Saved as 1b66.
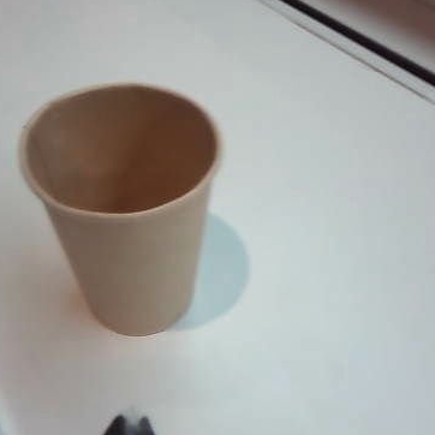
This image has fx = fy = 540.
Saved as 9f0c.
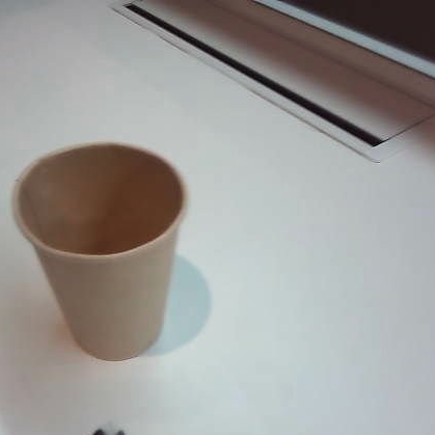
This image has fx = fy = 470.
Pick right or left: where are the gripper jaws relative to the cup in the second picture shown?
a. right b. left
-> a
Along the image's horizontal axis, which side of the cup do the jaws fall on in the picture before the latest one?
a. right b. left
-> a
